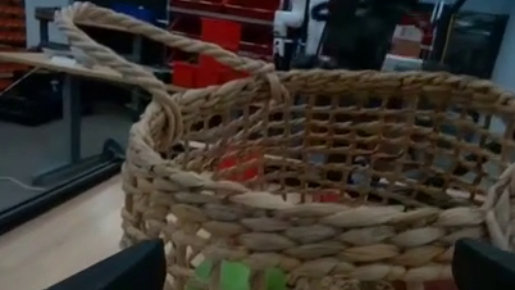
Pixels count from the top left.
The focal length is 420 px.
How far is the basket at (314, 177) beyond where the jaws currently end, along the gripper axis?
0.283 metres.
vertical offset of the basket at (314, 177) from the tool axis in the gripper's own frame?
0.073 metres down.
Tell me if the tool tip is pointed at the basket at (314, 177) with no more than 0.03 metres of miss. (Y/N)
N.
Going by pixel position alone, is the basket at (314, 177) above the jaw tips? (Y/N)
Y.
